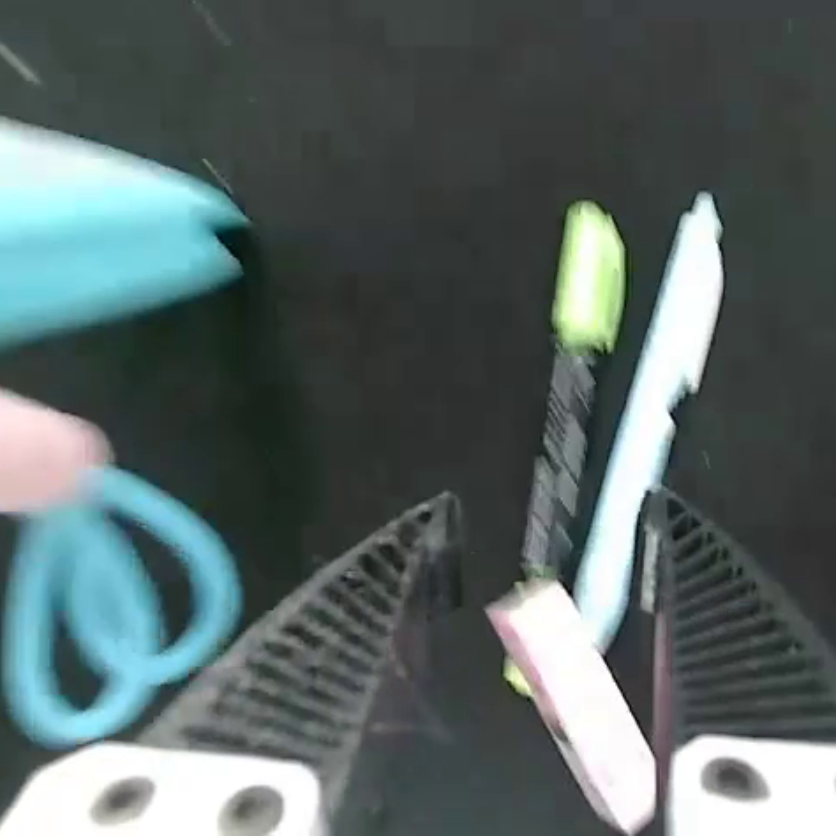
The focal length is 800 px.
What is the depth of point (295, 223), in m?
0.239
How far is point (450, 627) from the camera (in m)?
0.215
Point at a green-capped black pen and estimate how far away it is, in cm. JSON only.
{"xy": [570, 385], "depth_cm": 23.4}
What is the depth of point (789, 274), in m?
0.251
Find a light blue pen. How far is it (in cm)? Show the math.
Pixel: (662, 403)
Edges: (591, 633), (716, 211)
Apparent size = √((716 - 591)² + (633 - 211)²) = 440 px
Physical size ≈ 13.6 cm
Depth = focal length · physical size / apparent size = 800 · 13.6 / 440 = 24.7 cm
